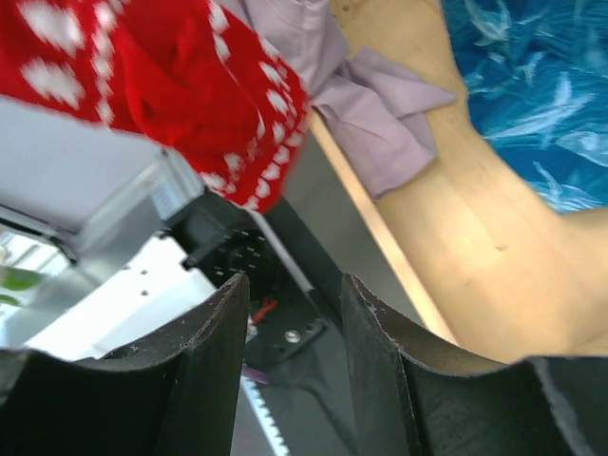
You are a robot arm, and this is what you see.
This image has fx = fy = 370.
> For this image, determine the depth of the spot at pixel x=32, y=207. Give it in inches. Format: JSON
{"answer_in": 22.0}
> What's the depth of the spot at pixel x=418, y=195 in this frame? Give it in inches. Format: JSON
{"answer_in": 16.3}
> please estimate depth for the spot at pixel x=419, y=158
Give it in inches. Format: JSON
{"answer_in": 16.1}
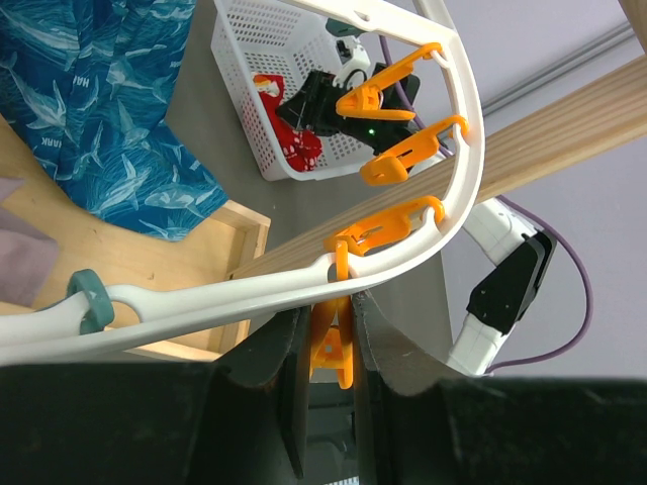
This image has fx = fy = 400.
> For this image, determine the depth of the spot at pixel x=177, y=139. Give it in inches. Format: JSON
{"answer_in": 23.8}
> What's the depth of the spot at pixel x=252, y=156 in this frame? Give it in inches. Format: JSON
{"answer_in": 28.0}
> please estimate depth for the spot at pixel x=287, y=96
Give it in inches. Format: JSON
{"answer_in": 32.3}
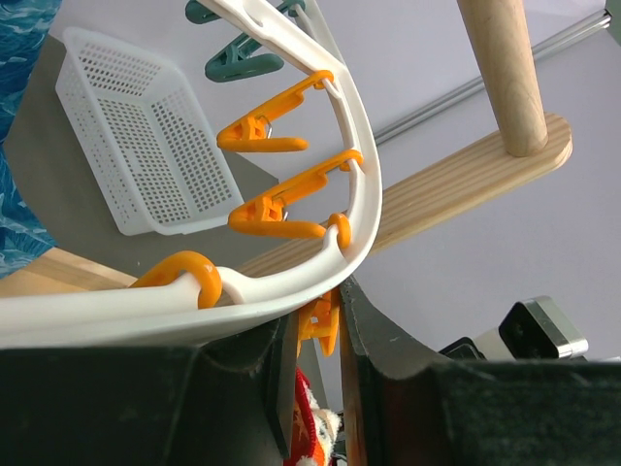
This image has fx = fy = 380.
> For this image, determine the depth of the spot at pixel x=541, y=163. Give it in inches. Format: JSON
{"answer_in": 10.4}
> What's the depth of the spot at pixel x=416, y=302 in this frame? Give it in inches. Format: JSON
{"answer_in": 37.5}
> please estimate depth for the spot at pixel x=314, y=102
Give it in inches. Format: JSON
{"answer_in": 37.7}
